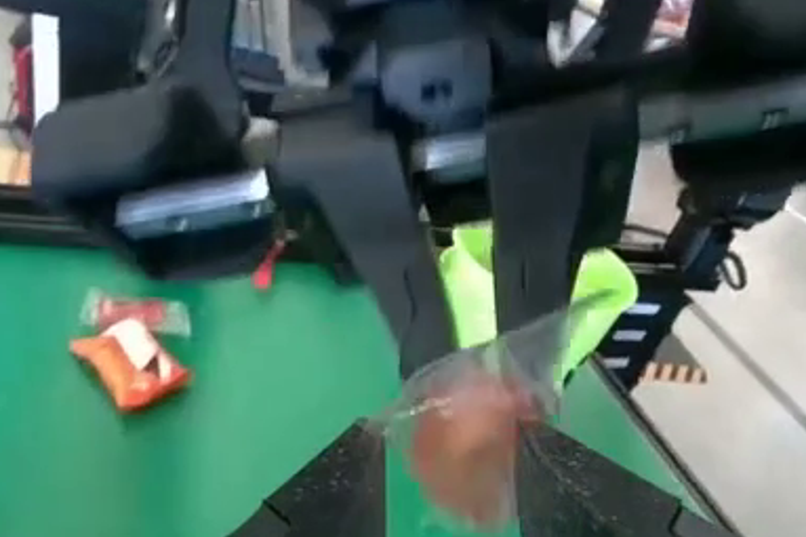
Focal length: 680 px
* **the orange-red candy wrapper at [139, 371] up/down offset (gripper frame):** down 12.5 cm
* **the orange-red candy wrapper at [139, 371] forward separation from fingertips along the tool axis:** 31.5 cm
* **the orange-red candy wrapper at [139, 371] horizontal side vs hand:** left
